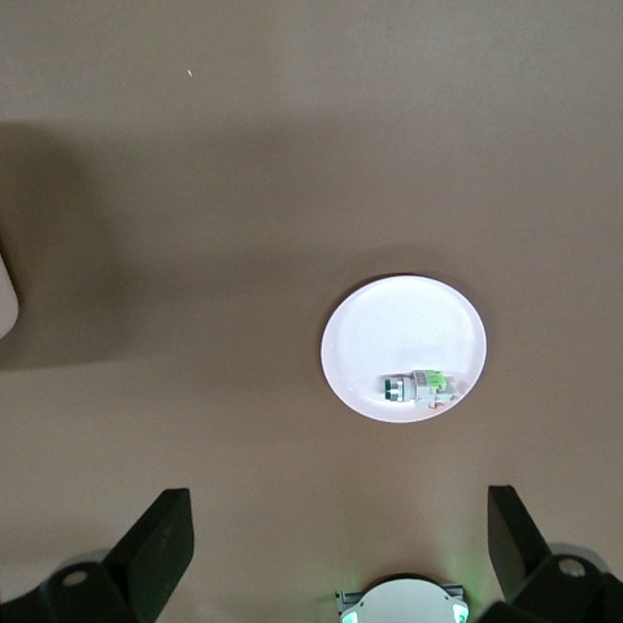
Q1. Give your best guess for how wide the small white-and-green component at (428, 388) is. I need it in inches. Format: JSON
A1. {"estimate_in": 1.6}

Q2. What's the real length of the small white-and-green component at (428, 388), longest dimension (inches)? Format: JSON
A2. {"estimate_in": 3.2}

